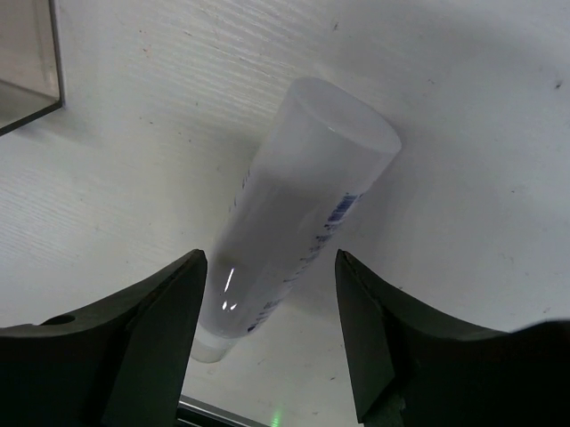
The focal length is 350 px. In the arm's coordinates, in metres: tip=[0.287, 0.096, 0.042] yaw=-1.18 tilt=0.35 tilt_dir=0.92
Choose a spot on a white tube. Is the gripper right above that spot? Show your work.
White tube: pixel (329, 146)
Spot straight below the gripper: (270, 257)
Gap right in the image ≈ 0.022 m
Gap up in the image ≈ 0.056 m
Image right, in the arm's axes = (cos(yaw), sin(yaw)) = (cos(-1.18), sin(-1.18)) = (0.381, -0.925)
Image up, in the arm's axes = (-sin(yaw), cos(yaw)) = (0.925, 0.381)
Move = gap right × image right + gap up × image up = 0.022 × (0.381, -0.925) + 0.056 × (0.925, 0.381) = (0.060, 0.001) m
Target = tip + move = (0.287, 0.096) + (0.060, 0.001) = (0.347, 0.097) m
Distance to move = √(0.060² + 0.001²) = 0.060 m
Lined up (within 0.02 m)? 0.060 ≥ 0.02, so no
